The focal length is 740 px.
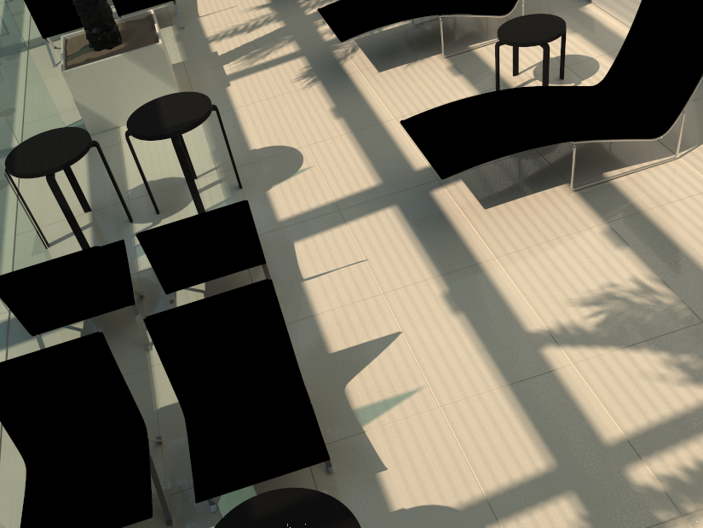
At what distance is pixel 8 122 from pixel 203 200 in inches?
105

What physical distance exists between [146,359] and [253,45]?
499cm

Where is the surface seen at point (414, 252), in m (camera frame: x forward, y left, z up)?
(5.46, -0.45, 0.08)

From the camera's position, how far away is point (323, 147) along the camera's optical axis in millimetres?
6885

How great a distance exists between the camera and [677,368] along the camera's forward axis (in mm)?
4188

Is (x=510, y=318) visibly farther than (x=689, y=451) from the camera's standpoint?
Yes

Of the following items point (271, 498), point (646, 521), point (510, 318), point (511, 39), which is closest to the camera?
point (271, 498)

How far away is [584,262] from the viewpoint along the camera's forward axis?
199 inches

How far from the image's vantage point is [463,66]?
25.0 ft

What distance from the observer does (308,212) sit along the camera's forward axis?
20.0 feet

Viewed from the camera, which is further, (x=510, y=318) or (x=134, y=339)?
(x=134, y=339)

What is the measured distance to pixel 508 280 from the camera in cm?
504

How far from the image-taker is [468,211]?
5.74 metres

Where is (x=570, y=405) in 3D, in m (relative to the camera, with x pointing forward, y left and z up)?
(4.10, -1.22, -0.78)

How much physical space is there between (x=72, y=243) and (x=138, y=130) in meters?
1.16

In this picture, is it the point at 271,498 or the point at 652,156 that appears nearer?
the point at 271,498

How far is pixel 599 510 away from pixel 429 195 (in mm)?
3062

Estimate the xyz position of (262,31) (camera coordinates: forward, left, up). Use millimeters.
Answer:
(9236, 1032, 2591)

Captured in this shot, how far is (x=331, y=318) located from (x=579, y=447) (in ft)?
6.17

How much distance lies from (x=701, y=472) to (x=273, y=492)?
2172 mm

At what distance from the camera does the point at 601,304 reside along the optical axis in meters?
4.71

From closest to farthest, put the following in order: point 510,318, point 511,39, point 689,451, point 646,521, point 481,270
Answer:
point 646,521 < point 689,451 < point 510,318 < point 481,270 < point 511,39

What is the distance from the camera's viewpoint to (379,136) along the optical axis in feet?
22.5
